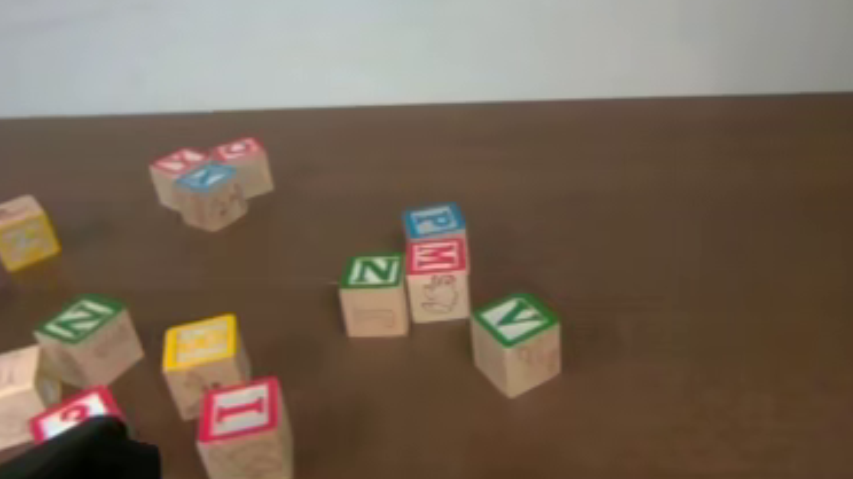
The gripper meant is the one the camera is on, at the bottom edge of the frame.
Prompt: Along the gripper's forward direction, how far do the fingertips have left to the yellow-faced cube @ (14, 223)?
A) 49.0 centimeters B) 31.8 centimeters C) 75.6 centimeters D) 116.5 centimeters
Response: B

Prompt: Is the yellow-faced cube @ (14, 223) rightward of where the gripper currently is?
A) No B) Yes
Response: A

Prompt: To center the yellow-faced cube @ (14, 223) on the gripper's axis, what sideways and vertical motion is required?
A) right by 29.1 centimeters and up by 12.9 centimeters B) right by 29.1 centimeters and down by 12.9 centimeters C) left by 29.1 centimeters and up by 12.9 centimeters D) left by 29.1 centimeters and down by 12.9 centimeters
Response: D

